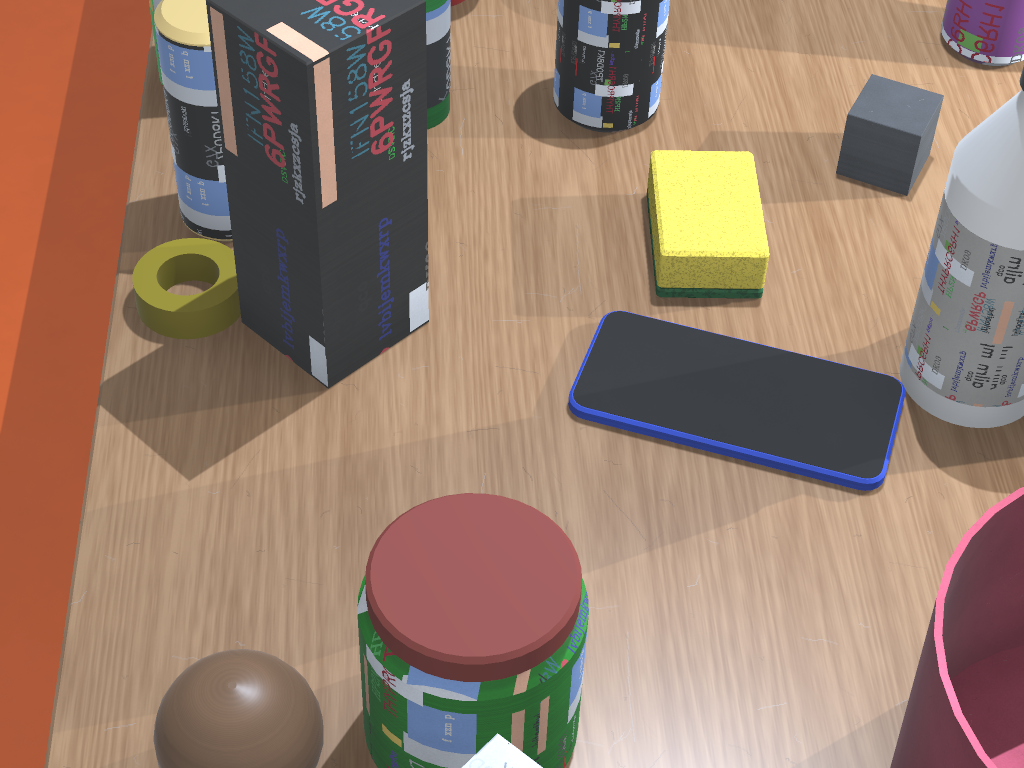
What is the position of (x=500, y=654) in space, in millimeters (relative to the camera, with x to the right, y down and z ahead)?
(-4, 99, 658)

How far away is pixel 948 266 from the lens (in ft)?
2.75

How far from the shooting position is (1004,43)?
1.08 metres

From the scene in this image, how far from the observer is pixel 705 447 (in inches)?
34.29

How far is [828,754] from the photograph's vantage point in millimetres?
756

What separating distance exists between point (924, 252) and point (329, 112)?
0.36 metres

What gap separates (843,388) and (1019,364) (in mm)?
86

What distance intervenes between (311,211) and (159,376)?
14.0 centimetres

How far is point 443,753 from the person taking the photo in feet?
2.28

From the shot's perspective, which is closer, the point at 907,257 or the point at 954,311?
the point at 954,311

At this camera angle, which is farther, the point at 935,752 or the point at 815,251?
the point at 815,251

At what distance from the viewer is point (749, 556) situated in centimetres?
82.9

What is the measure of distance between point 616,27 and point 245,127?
0.843ft

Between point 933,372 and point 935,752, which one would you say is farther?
point 933,372

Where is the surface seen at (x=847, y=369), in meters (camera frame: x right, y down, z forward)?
(0.168, -0.007, 0.904)

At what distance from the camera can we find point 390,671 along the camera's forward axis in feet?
2.22

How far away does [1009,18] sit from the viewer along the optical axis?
1072 millimetres
